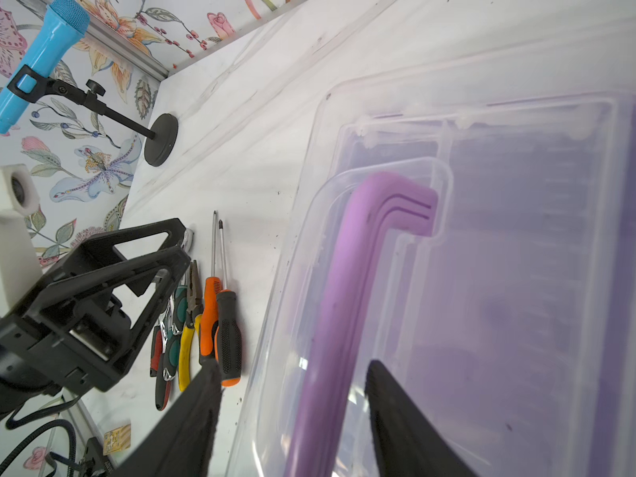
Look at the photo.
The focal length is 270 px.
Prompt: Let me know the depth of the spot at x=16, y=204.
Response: 14.7 cm

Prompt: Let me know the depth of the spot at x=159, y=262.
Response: 17.0 cm

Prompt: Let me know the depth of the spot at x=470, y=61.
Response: 24.3 cm

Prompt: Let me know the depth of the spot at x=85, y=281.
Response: 14.8 cm

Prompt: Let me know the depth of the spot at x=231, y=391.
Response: 31.1 cm

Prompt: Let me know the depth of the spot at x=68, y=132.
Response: 53.4 cm

